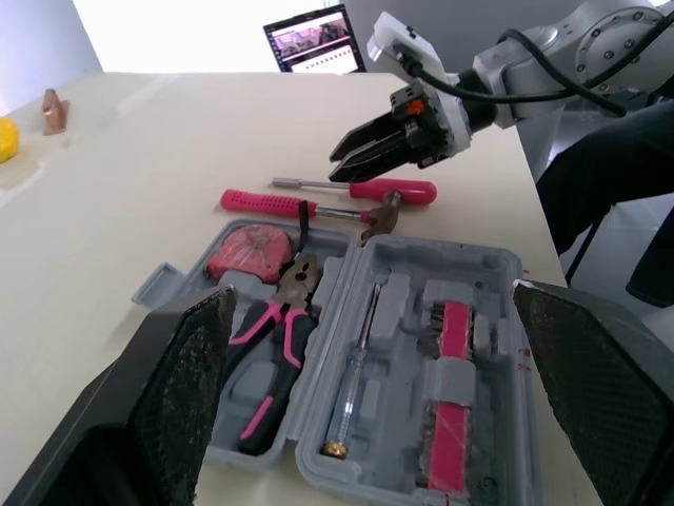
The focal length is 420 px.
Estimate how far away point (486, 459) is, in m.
0.210
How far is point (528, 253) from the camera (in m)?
0.335
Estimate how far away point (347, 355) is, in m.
0.254
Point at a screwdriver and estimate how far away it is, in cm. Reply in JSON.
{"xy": [415, 192], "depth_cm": 39.1}
